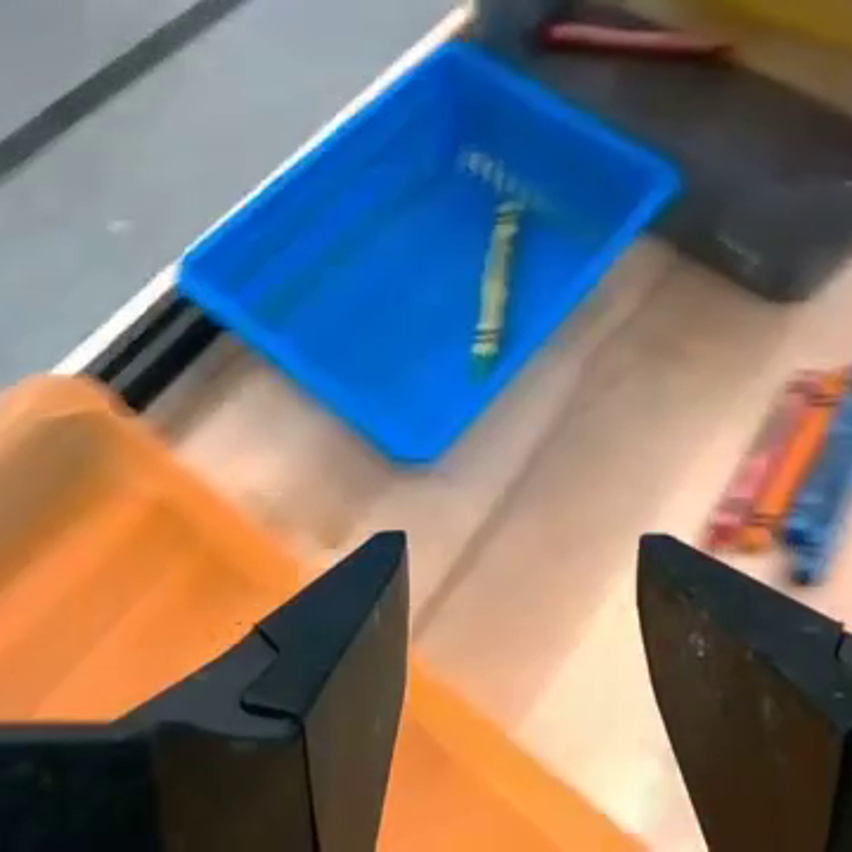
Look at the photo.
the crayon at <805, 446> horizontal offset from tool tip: 0.12 m to the right
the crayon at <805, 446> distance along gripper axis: 0.18 m
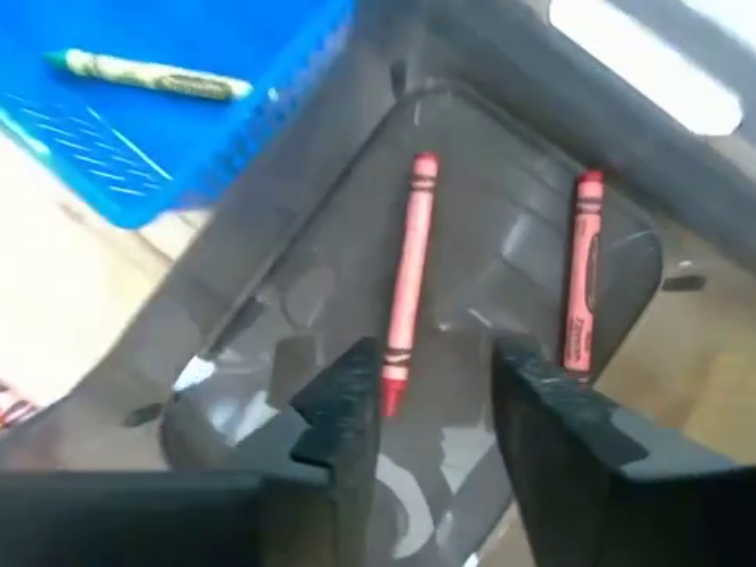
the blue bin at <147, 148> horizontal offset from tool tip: 0.10 m to the left
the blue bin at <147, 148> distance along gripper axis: 0.10 m
